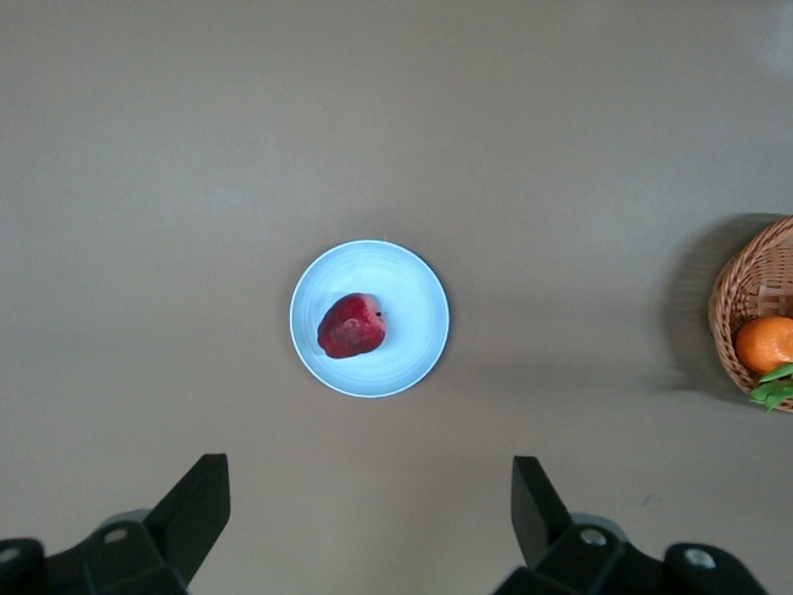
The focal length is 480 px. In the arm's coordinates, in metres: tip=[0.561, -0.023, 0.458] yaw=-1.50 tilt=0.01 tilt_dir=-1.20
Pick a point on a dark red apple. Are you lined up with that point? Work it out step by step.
Dark red apple: at (351, 329)
Going straight down, the gripper lands at: (390, 321)
Gap right in the picture ≈ -0.045 m
Gap up in the picture ≈ -0.001 m
Picture right, in the arm's axes = (cos(yaw), sin(yaw)) = (cos(-1.50), sin(-1.50)) = (0.071, -0.997)
Picture up, in the arm's axes = (-sin(yaw), cos(yaw)) = (0.997, 0.071)
Move = gap right * picture right + gap up * picture up = -0.045 * (0.071, -0.997) + (-0.001) * (0.997, 0.071) = (-0.004, 0.045) m
New position = tip + move = (0.561, -0.023) + (-0.004, 0.045) = (0.557, 0.022) m
Distance to move = sqrt((-0.004)^2 + 0.045^2) = 0.045 m
Lined up (within 0.02 m)? 0.045 >= 0.02, so no
